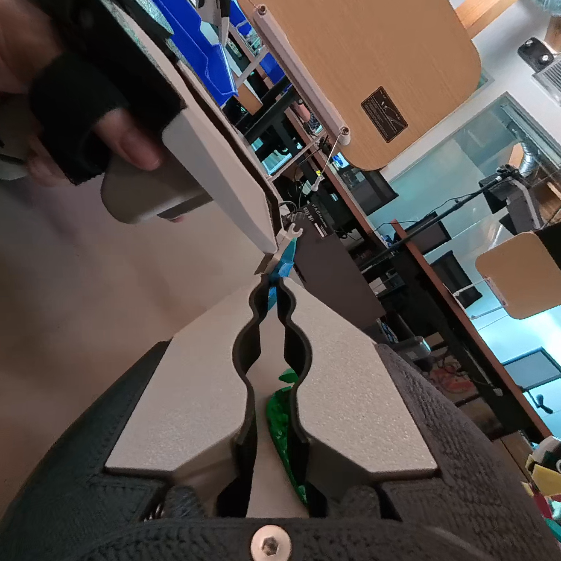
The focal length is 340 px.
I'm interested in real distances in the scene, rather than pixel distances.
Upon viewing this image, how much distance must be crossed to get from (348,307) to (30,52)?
0.52 m

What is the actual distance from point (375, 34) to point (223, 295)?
46.4 cm

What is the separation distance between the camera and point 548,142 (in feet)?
11.24

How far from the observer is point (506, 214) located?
1741mm

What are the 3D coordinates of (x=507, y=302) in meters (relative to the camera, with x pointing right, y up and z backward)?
(0.965, -0.110, -1.487)

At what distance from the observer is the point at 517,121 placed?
3.63 metres

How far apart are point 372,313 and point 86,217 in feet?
1.53

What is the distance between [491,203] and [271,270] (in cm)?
187.7

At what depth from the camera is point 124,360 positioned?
17.3 centimetres

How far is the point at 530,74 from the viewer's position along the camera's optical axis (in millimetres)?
3507

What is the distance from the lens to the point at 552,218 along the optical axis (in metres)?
4.28

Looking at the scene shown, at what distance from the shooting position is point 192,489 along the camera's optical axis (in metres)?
0.06

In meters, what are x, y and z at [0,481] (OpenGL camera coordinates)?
(-0.092, -0.066, -0.105)

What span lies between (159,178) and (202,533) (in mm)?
133

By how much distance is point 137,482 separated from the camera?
0.06m

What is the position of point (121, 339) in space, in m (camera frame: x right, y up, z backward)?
(-0.086, -0.033, -0.181)

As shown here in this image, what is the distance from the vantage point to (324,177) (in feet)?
7.49
